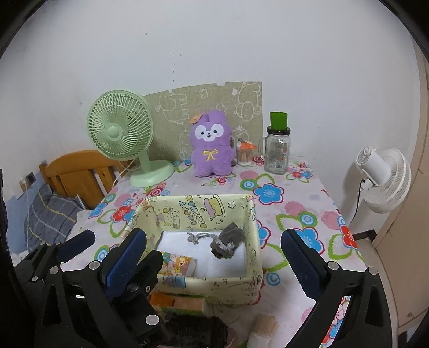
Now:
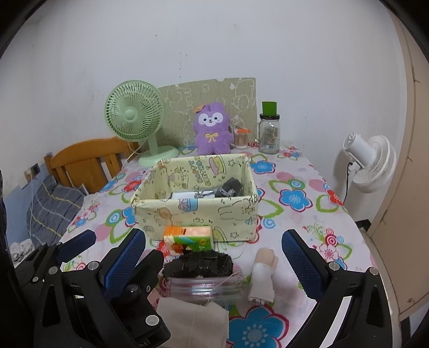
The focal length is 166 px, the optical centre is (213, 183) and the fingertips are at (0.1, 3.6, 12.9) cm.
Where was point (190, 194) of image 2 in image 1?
[183, 236]
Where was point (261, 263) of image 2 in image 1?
[258, 333]
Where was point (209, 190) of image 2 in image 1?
[205, 232]
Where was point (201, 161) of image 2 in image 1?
[194, 201]
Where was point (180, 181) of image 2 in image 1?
[170, 221]
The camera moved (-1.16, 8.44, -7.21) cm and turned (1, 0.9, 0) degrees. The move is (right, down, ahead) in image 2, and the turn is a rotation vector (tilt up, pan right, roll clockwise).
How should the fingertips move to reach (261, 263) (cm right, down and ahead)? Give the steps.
Same point in image 1: (258, 333)
Lens distortion: too large to triangulate
Depth ~ 21.3 cm
Right of the camera ~ 7.0 cm
Down from the camera ~ 11.6 cm
From the fingertips = (right, down, depth) - fingertips = (7.0, 11.6, 21.3) - (0.1, 3.6, 12.9) = (6.9, 8.0, 8.4) cm
Is that point where the fingertips would close? no
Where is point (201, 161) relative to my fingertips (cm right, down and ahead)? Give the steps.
Same point in image 1: (194, 201)
Lens distortion: small
With the camera's turn undone = (194, 201) rotated by (-1, -0.9, 0) degrees = (191, 204)
Disparity in y = 204 - 161 = 43 px
Pixels from centre = 204 - 183 = 21 px
Depth = (focal length * move down - pixels from centre * move ahead) / disparity = (166 * 8.44 - 21 * (-7.21)) / 43 = (1401.04 - (-151.41)) / 43 = 1552.45 / 43 = 36.1 cm
Right of the camera = (x - centre x) * depth / focal length = (201 - 213) * 36.1 / 166 = -2.6 cm
Down from the camera = (y - centre y) * depth / focal length = (161 - 183) * 36.1 / 166 = -4.8 cm
From the fingertips = (right, down, depth) - fingertips = (-2.6, -4.8, 36.1) - (0.1, 3.6, 12.9) = (-2.7, -8.4, 23.2) cm
Is that point where the fingertips would close? no
